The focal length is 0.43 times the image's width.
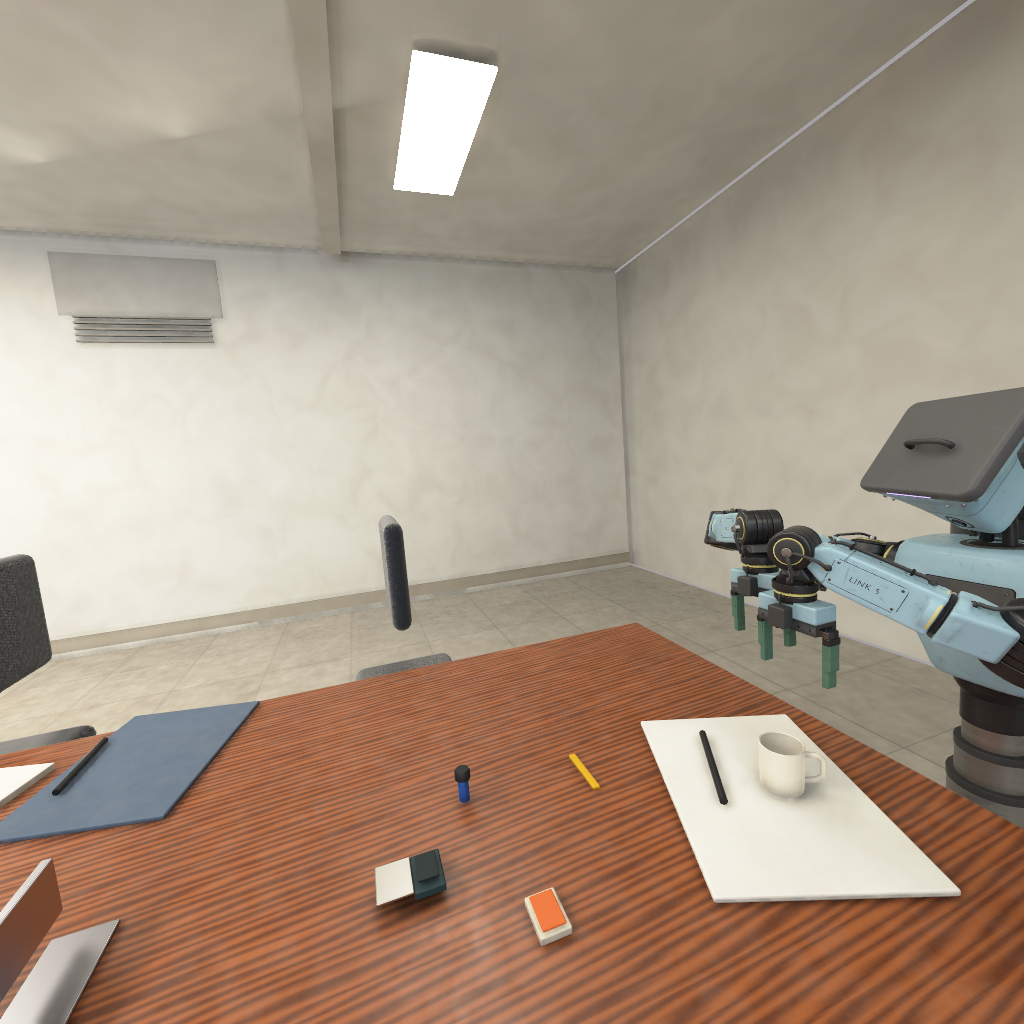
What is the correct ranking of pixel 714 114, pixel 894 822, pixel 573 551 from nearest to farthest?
pixel 894 822
pixel 714 114
pixel 573 551

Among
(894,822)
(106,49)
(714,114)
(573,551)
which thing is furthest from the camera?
(573,551)

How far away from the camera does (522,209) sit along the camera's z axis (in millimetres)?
4005

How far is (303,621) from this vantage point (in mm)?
4613

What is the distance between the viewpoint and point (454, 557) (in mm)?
5112

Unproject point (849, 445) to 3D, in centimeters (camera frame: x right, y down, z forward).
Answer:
(230.5, -45.4, 318.7)

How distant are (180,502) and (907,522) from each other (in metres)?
5.645

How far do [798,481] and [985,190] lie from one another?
6.110 ft

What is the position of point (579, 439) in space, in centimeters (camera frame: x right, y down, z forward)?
(79.2, -85.0, 547.5)

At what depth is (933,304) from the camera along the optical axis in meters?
2.655

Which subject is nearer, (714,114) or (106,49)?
(106,49)

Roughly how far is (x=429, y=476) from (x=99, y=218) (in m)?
3.311

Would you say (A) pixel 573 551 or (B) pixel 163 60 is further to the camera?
(A) pixel 573 551

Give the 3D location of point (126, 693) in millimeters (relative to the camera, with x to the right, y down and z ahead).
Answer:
(-2720, 1280, 3293)

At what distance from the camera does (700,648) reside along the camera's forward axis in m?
3.314

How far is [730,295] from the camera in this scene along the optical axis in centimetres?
400.8

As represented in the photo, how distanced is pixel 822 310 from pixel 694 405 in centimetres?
140.7

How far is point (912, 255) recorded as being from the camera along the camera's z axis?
8.941 feet

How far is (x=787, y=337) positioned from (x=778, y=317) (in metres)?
0.186

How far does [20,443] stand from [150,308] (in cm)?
152.8

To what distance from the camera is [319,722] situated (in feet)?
4.294

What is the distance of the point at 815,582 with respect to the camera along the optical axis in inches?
31.04

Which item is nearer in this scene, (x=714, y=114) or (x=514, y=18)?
(x=514, y=18)
